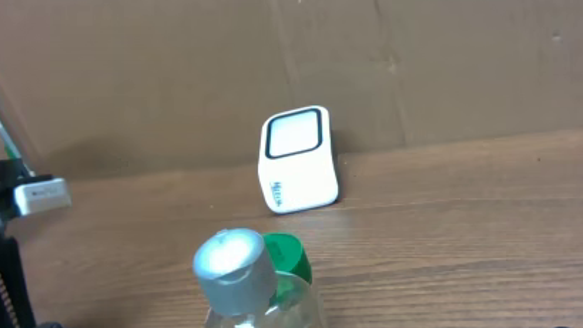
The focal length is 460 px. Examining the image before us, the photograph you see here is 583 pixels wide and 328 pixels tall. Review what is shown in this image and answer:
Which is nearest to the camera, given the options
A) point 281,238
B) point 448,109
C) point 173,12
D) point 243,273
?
point 243,273

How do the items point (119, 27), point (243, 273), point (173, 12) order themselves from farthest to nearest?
point (119, 27) → point (173, 12) → point (243, 273)

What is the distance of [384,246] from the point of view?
43.8 cm

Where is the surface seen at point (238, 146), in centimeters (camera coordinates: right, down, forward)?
(-8.4, -2.8, 75.7)

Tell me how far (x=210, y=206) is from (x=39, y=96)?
1.564 feet

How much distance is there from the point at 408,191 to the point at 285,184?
141mm

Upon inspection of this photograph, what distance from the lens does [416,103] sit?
23.78 inches

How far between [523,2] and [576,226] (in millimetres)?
262

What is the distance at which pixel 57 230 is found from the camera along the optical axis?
721 millimetres

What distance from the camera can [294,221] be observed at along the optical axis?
1.753 feet

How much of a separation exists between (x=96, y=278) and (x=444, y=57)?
0.492m

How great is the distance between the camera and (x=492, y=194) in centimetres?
46.4

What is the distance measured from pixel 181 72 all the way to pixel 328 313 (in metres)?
0.488

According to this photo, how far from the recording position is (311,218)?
52.6 centimetres

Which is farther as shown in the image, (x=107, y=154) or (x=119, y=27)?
(x=107, y=154)

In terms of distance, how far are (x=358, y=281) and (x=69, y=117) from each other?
0.705m

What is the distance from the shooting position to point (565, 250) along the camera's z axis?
0.358 meters

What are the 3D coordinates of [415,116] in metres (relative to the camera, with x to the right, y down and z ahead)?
(0.167, -0.064, 0.613)

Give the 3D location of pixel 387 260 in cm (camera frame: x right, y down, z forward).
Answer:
(8.8, 8.8, 41.6)

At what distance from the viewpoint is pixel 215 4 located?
2.151 ft

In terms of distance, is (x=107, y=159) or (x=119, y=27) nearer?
(x=119, y=27)

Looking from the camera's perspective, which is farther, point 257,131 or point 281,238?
point 257,131

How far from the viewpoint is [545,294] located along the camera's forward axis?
0.323 meters
